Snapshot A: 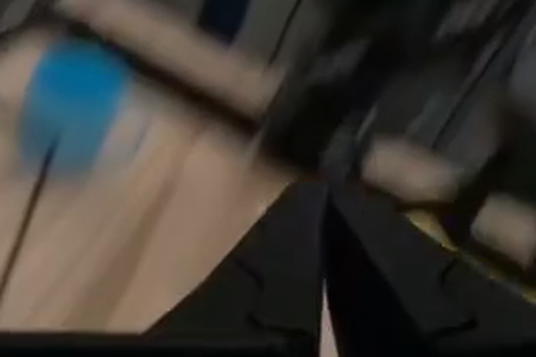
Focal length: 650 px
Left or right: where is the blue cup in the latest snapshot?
Left

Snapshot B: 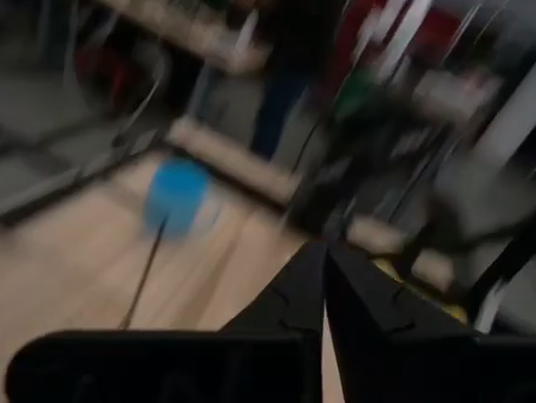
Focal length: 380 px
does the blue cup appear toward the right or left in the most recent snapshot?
Left

